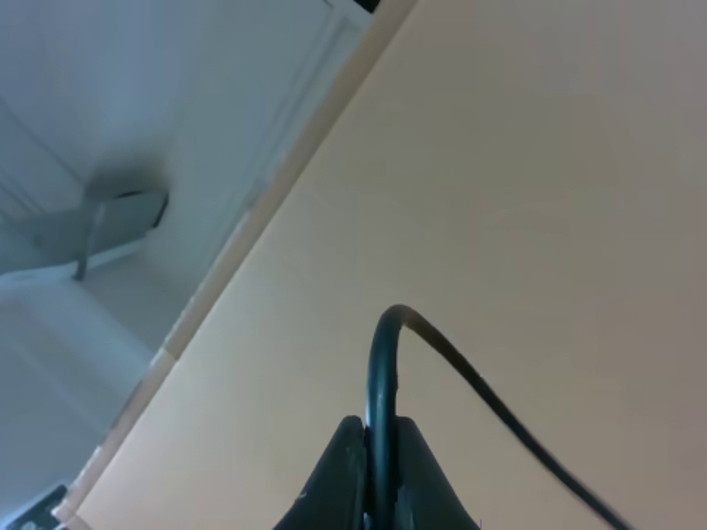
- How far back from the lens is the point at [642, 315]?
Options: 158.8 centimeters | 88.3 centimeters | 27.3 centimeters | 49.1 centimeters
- 49.1 centimeters
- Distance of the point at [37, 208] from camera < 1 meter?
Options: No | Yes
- No
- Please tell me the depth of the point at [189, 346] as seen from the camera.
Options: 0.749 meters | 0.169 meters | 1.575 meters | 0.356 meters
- 0.749 meters
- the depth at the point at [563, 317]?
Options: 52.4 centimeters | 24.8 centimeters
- 52.4 centimeters
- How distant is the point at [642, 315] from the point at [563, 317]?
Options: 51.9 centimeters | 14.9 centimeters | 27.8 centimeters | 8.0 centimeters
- 8.0 centimeters
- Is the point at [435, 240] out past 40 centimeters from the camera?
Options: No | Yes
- Yes
